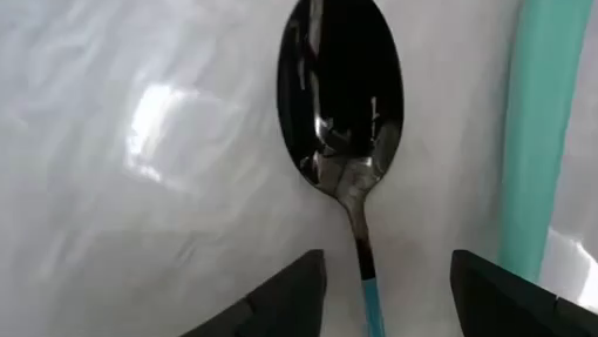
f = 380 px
**Question:** A pointer held at the black-bowled teal spoon seen at (341, 98) should indicate the teal handle seen at (539, 115). Which way in the image does it aim horizontally, right or left?
**Answer:** right

**Question:** Suppose something hits the teal handle seen at (539, 115) on the side next to the black-bowled teal spoon seen at (341, 98). Does the teal handle seen at (539, 115) move left or right in the image?
**Answer:** right

